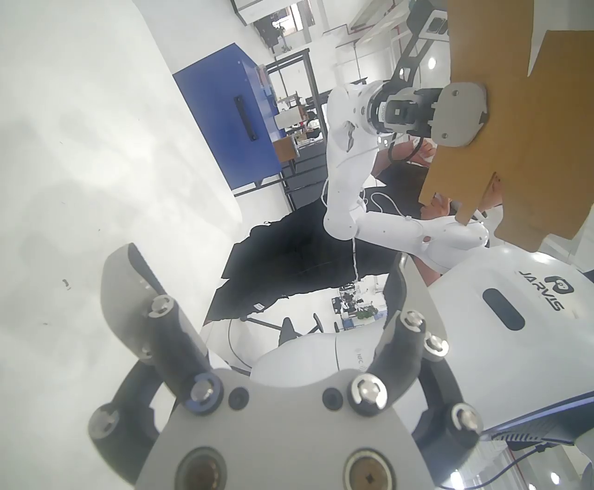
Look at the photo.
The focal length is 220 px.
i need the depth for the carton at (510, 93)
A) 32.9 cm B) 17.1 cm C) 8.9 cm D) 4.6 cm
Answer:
B
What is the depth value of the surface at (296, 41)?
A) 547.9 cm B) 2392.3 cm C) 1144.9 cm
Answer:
A
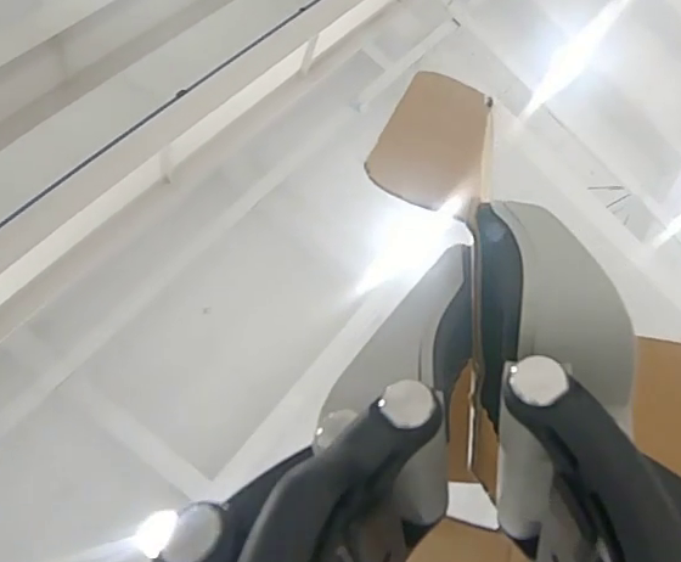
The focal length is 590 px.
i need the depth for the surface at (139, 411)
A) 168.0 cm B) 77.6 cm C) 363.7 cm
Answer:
C
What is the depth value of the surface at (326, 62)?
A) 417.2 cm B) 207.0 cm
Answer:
A
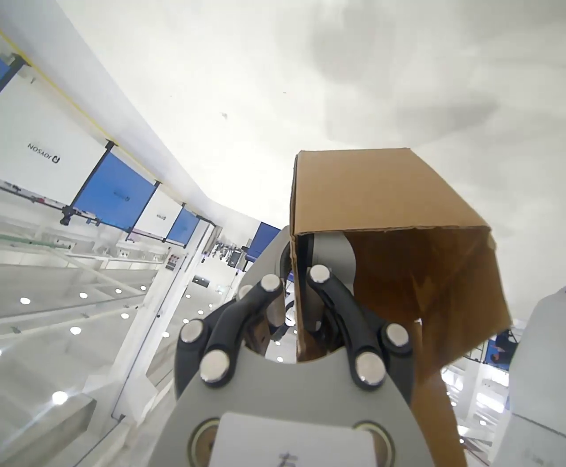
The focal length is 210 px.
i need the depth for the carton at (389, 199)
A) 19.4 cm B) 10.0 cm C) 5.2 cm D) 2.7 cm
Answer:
B
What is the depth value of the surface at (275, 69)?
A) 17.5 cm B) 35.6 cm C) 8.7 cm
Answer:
A
